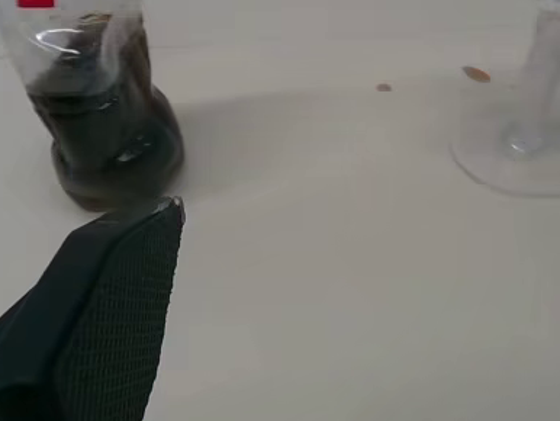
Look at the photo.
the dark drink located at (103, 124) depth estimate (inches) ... 9
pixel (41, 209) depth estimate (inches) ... 11
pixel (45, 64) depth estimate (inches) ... 8
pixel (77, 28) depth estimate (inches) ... 8
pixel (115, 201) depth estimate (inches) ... 10
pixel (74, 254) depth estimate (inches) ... 3
